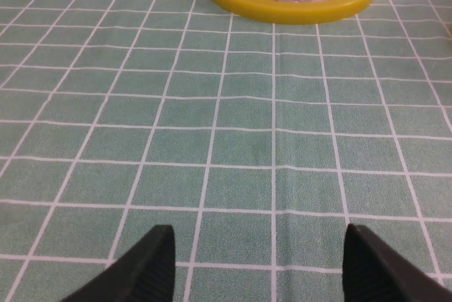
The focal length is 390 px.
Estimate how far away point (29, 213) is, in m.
0.266
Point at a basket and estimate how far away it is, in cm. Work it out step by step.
Location: (284, 5)
Edge pixels: (218, 5), (368, 5)
Apparent size = 368 − 218 = 150 px
Physical size ≈ 18.1 cm
Depth = focal length × physical size / apparent size = 390 × 18.1 / 150 = 47.1 cm
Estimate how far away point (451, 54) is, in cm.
41.9
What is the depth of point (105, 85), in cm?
36.7
